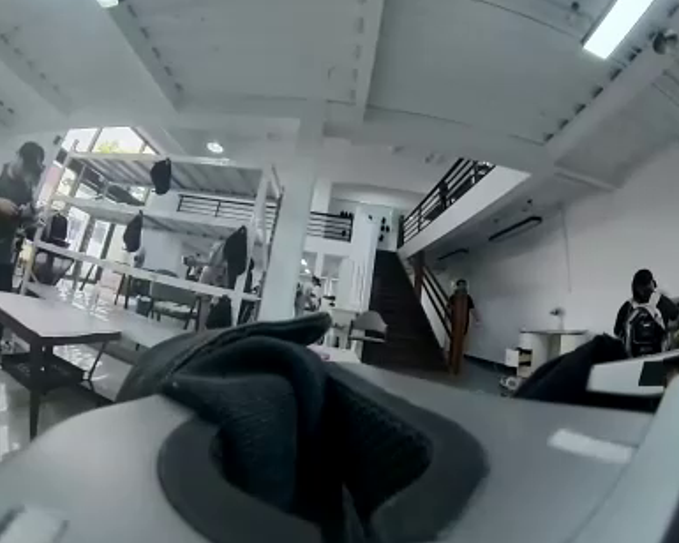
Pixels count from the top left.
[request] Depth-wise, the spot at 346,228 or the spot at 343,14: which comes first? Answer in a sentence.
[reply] The spot at 343,14 is in front.
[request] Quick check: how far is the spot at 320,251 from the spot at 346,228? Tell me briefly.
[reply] 1.39 m or so.
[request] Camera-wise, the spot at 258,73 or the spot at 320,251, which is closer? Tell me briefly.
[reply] The spot at 258,73.
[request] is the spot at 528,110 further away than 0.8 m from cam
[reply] yes
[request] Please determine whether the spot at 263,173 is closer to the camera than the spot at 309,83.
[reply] yes
